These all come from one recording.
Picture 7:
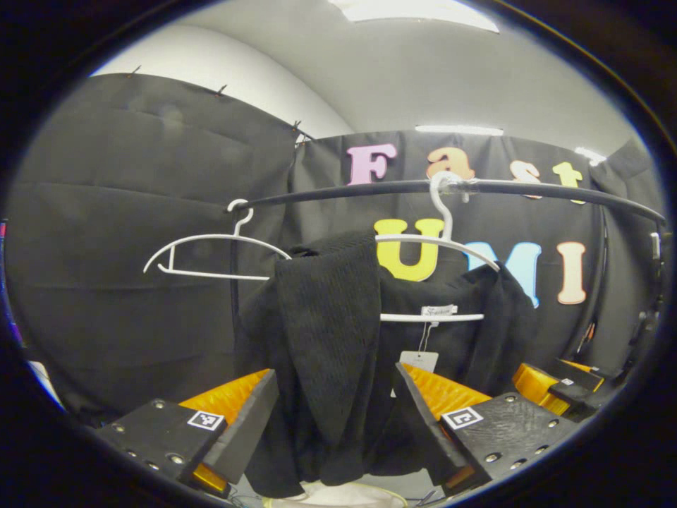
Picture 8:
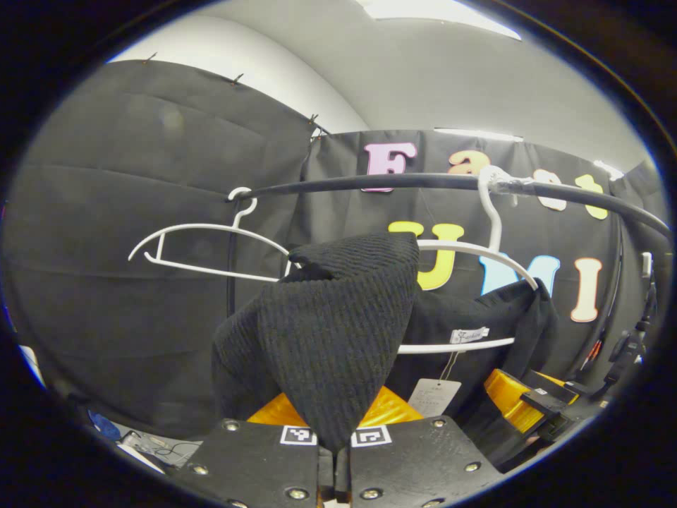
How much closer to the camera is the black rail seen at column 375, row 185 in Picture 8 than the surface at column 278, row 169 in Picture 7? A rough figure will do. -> 100 centimeters
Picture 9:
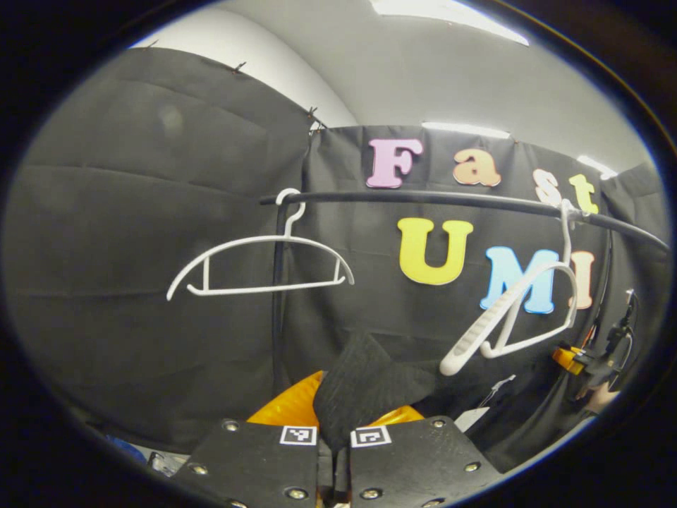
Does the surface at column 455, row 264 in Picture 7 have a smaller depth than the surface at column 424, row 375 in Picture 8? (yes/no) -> no
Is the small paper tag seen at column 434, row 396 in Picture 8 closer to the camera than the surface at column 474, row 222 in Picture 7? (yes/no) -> yes
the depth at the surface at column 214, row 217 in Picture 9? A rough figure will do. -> 76 centimeters
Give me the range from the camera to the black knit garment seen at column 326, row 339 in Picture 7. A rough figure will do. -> 16 centimeters
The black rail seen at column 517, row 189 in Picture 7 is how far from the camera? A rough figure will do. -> 20 centimeters
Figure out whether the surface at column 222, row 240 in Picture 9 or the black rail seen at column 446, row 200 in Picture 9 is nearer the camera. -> the black rail seen at column 446, row 200 in Picture 9
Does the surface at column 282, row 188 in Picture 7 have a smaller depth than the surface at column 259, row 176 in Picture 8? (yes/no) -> no
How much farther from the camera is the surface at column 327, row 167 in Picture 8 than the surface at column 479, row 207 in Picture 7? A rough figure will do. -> 36 centimeters
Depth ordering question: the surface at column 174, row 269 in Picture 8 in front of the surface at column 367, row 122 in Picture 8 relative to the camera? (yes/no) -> yes
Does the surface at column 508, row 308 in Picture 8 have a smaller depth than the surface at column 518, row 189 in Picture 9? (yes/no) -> yes
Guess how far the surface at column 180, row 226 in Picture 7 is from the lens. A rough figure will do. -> 79 centimeters
